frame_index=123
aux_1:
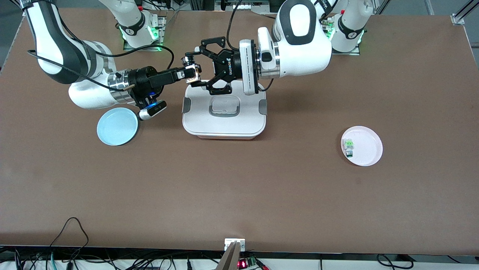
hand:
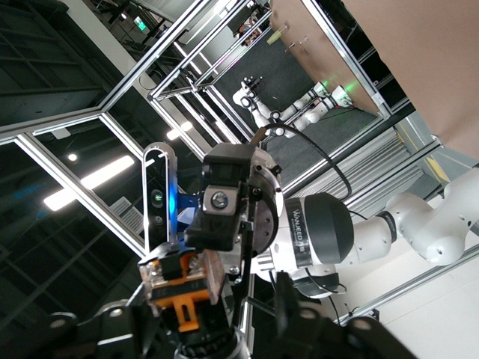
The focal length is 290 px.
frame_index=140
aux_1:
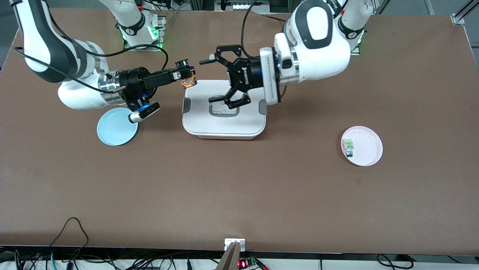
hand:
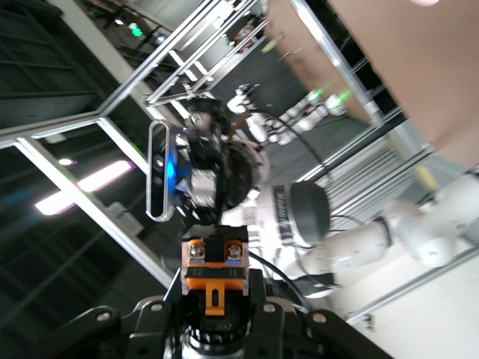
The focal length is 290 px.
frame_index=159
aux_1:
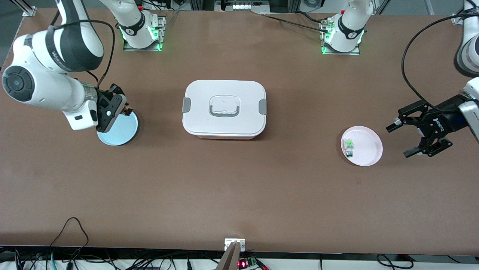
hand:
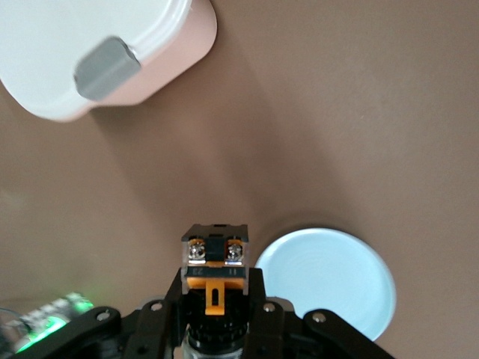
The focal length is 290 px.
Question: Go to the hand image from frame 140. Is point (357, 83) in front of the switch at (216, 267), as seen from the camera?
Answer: no

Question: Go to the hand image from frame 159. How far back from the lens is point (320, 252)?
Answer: It's about 392 millimeters away.

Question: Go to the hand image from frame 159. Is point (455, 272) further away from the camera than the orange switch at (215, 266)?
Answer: yes

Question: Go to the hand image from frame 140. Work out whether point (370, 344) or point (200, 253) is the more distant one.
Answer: It would be point (200, 253).

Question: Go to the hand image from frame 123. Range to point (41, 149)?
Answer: Depth: 969 millimeters.

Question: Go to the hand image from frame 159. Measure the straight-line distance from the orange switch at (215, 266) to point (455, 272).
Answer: 366 millimeters

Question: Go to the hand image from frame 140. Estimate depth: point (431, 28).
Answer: That's 750 millimeters.

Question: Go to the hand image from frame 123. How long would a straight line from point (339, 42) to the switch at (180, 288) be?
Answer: 1904 millimeters

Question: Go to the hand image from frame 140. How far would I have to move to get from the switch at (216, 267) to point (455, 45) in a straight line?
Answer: The distance is about 883 millimeters.

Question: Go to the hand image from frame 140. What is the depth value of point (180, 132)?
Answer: 264 millimeters.

